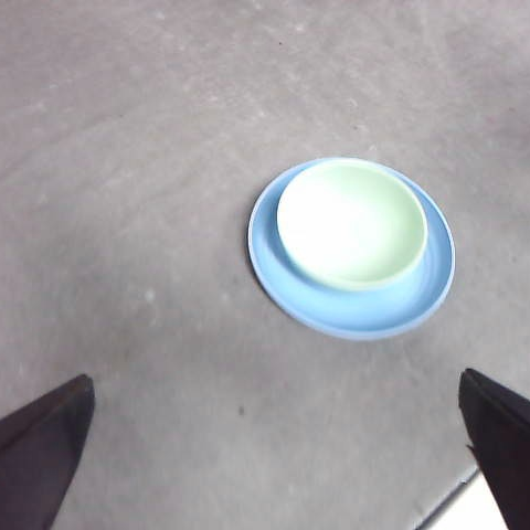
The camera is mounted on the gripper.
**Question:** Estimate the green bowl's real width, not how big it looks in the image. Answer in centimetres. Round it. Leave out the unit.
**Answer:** 14

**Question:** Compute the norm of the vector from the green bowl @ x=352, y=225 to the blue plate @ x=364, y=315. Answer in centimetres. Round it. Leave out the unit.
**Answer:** 10

